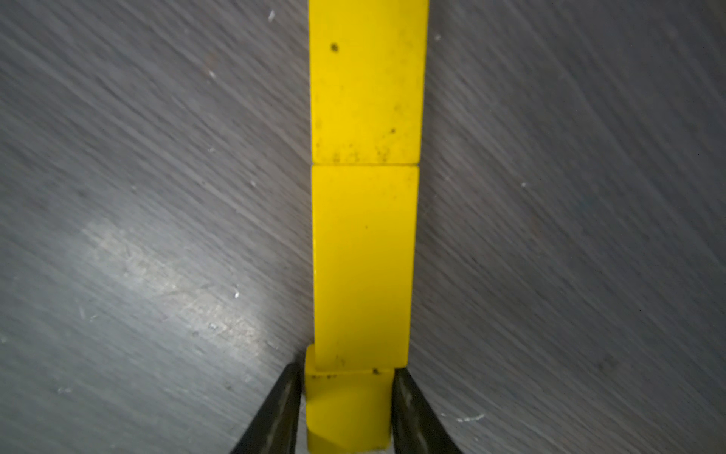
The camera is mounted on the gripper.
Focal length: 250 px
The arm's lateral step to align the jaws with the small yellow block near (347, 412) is 0.002 m left.
